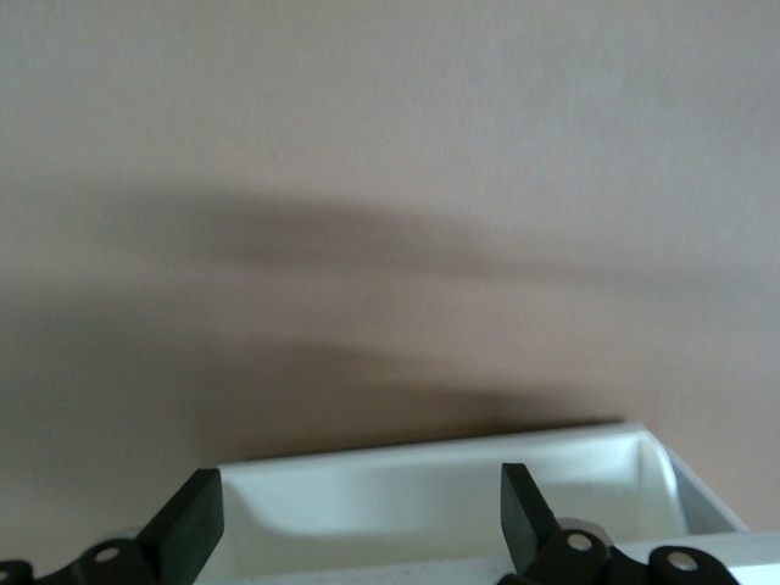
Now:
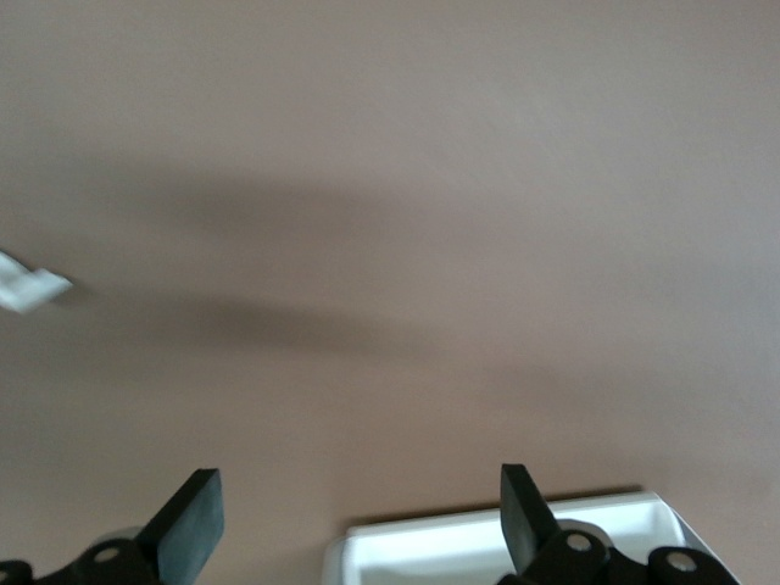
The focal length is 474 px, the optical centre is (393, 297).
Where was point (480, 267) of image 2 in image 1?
[361, 92]
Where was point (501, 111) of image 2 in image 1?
out of view
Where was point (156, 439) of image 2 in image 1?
out of view
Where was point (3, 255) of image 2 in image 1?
out of view
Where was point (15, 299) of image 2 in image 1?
out of view
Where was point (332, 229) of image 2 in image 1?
[146, 39]
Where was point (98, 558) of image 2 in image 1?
on the gripper
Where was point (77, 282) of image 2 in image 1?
out of view
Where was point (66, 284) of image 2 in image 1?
out of view
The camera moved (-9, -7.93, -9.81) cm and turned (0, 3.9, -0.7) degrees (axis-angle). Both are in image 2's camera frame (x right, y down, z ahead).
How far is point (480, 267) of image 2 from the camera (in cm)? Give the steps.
In image 1: (361, 92)
Lens distortion: small
Without the rotation = (361, 92) rotated by (0, -3.9, 0.7) degrees = (331, 90)
Disparity in y = 90 − 267 = -177 px
Pixels from centre = 90 − 297 = -207 px
Depth = (focal length × move down − pixels from centre × move ahead) / disparity = (474 × (-7.93) − (-207) × (-9.81)) / (-177) = (-3758.82 − 2030.67) / (-177) = -5789.49 / (-177) = 32.7 cm
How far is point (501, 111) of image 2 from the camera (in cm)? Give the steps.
In image 1: out of view, so can't triangulate
Depth by eye ≈ 29.7 cm
